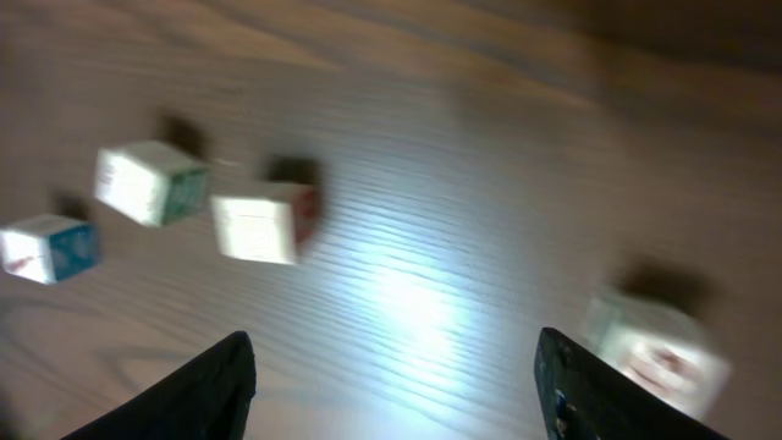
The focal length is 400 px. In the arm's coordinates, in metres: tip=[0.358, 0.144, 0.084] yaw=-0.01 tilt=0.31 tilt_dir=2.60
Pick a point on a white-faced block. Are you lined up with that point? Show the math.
White-faced block: at (50, 242)
Going straight down, the gripper lands at: (442, 241)
Offset right in the picture ~ -0.217 m
Offset up in the picture ~ -0.015 m
Picture right, in the arm's axes = (cos(yaw), sin(yaw)) = (cos(-0.01), sin(-0.01)) = (1.000, -0.010)
Picture up, in the arm's axes = (-sin(yaw), cos(yaw)) = (0.010, 1.000)
Move = offset right * picture right + offset up * picture up = -0.217 * (1.000, -0.010) + (-0.015) * (0.010, 1.000) = (-0.217, -0.013) m
Goal = tip + move = (0.358, 0.144) + (-0.217, -0.013) = (0.141, 0.131) m
Distance to move = sqrt((-0.217)**2 + (-0.013)**2) = 0.217 m
Lined up (within 0.02 m)? 0.217 >= 0.02, so no
